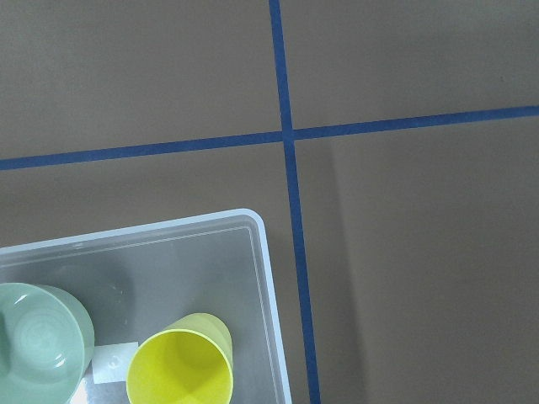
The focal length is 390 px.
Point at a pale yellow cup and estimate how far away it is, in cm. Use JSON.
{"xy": [182, 365], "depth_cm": 34.8}
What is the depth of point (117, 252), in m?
0.36
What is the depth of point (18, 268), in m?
0.36
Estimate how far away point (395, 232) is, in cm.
36.3
